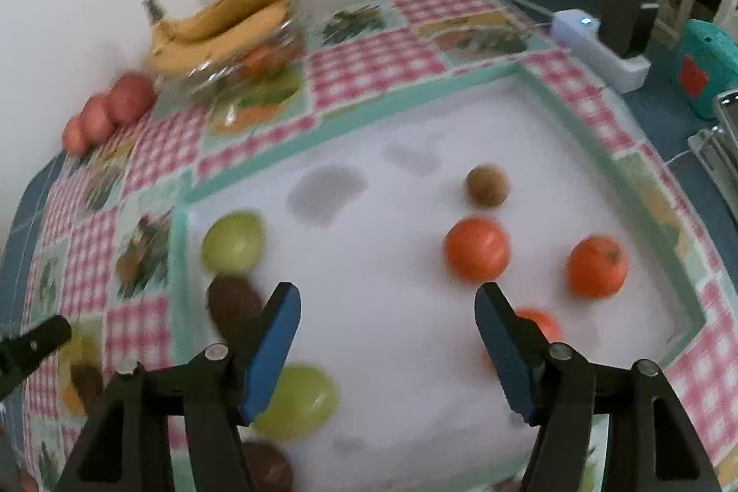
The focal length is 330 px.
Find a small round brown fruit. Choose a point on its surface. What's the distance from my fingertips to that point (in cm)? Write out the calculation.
Where the fingertips would meet: pixel (388, 293), depth ≈ 12.9 cm
Small round brown fruit: pixel (488, 185), depth ≈ 18.3 cm
Forward = object depth - fingertip depth = 18.3 - 12.9 = 5.4 cm
Right of the fingertips ≈ 5.9 cm
Down from the fingertips ≈ -4.7 cm
Straight-line distance = sqrt(forward^2 + right^2 + down^2) = sqrt(5.4^2 + 5.9^2 + (-4.7)^2) = 9.3 cm
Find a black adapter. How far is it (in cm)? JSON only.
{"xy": [629, 16], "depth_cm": 18.8}
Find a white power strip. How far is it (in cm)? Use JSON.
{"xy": [573, 28], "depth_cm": 25.9}
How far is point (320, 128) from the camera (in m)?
0.22
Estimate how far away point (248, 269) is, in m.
0.19
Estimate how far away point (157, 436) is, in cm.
4.9
